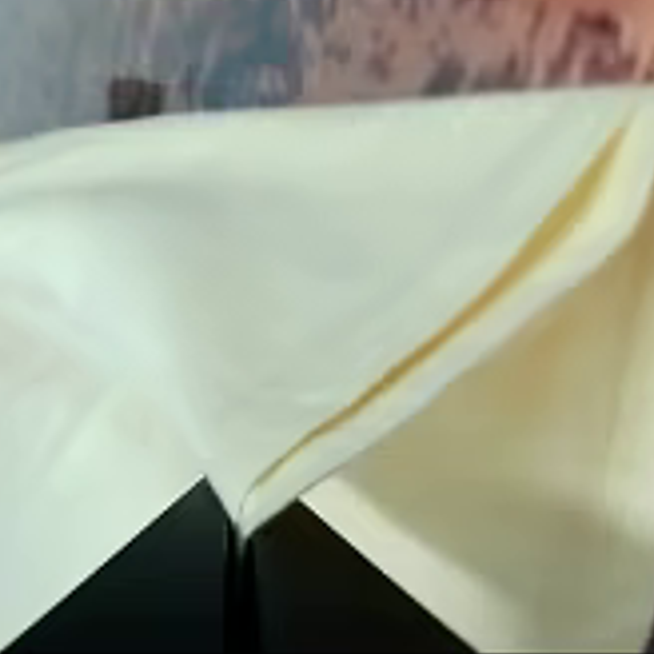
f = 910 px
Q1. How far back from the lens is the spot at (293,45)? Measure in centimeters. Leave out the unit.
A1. 33.8

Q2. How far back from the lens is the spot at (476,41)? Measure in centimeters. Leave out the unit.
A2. 26.7

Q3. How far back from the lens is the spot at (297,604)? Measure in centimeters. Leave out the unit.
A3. 13.2

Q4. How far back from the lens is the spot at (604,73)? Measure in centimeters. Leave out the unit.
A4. 23.4

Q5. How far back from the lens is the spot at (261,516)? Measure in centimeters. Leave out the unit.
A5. 16.6

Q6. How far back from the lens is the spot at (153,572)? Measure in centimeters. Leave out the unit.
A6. 13.8

